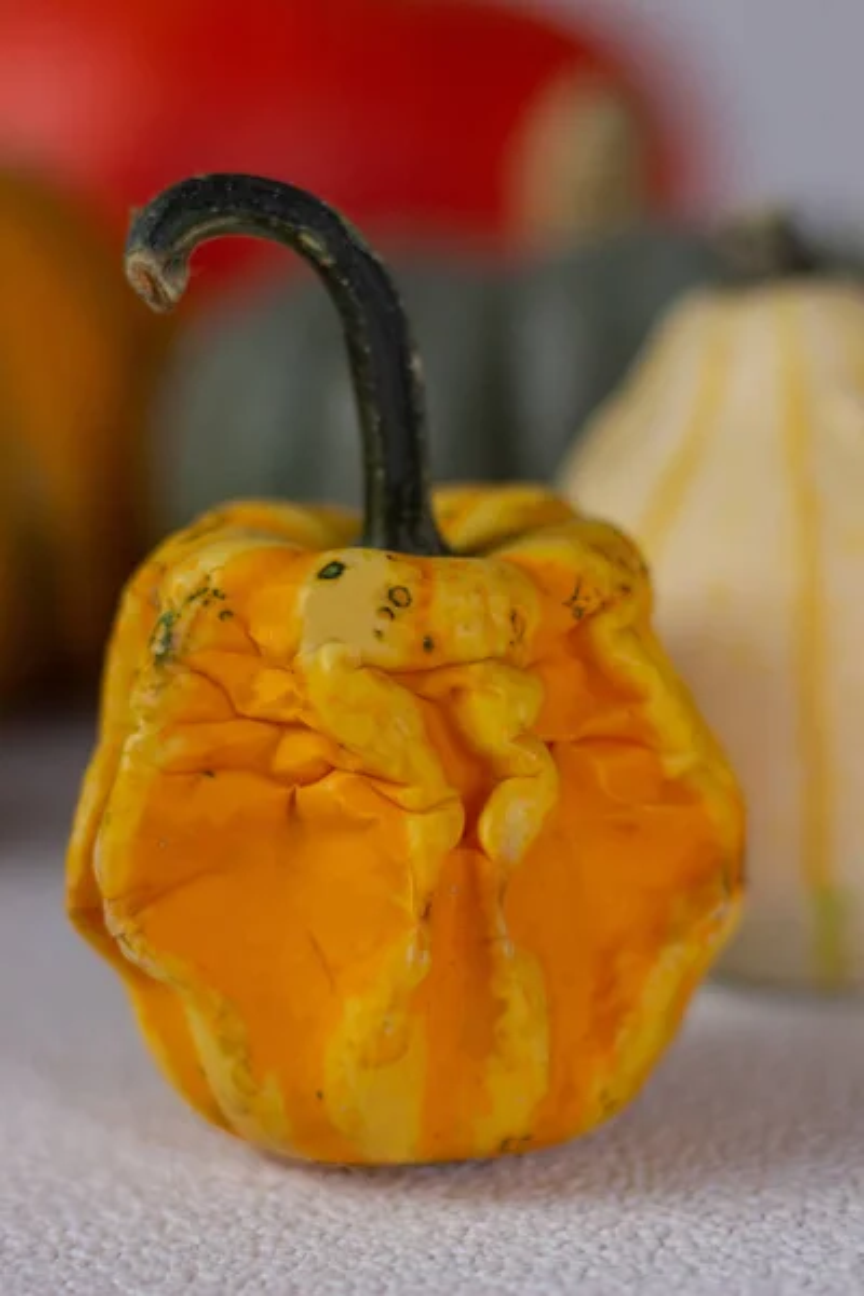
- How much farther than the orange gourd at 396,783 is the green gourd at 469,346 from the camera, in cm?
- about 25.9 centimeters
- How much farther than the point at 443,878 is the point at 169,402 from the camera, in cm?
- about 29.2 centimeters
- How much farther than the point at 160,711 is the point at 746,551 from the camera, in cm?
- about 6.3 centimeters
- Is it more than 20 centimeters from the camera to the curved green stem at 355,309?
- yes
